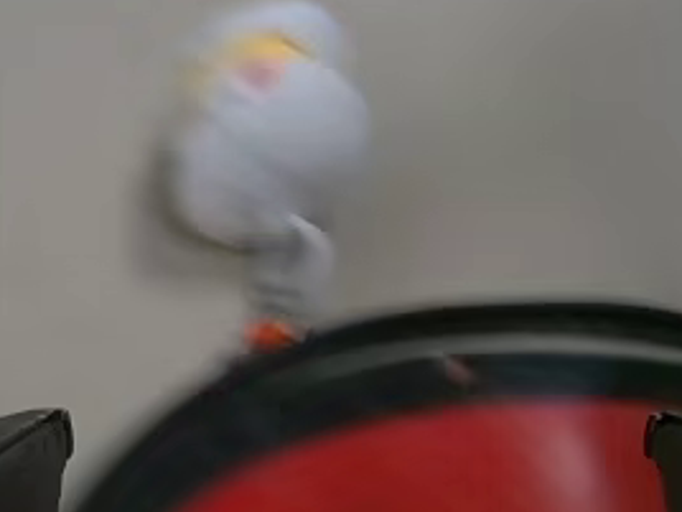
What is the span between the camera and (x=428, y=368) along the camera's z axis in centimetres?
22.5

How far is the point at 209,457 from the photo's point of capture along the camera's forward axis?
209mm

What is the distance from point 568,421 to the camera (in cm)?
21.2

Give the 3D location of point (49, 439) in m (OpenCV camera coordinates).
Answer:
(-0.028, 0.017, 0.093)

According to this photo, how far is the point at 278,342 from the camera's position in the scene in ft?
0.783

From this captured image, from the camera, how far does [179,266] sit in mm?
265

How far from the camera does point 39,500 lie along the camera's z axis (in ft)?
0.287

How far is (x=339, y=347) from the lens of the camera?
0.231m

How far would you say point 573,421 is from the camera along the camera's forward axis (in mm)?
212

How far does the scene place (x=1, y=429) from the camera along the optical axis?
3.51 inches
